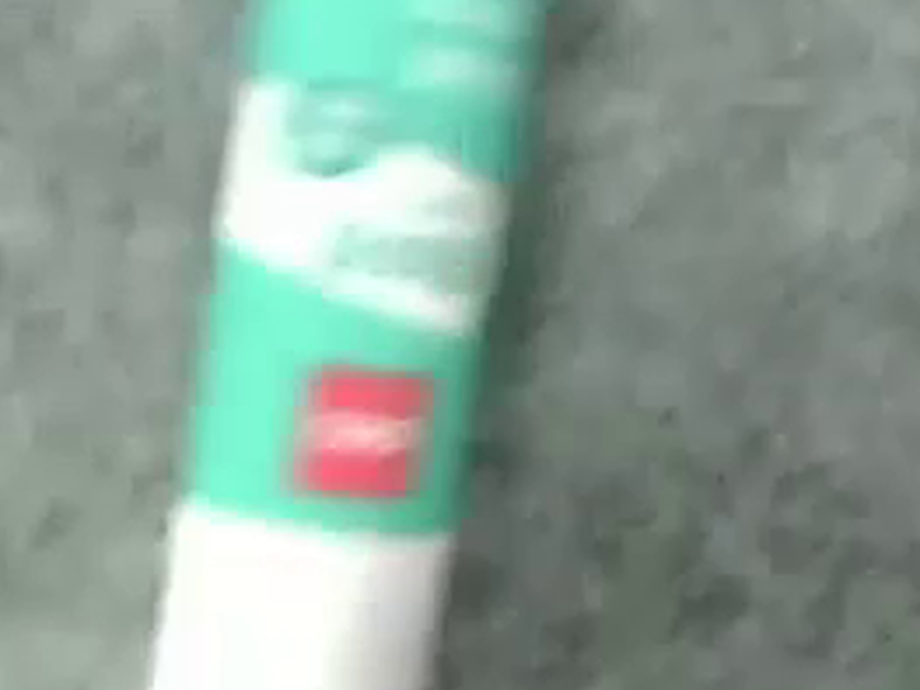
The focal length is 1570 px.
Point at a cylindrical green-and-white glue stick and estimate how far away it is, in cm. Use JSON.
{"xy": [362, 243], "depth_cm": 11.7}
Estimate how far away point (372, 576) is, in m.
0.12
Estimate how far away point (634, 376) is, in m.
0.13
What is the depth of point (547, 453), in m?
0.13
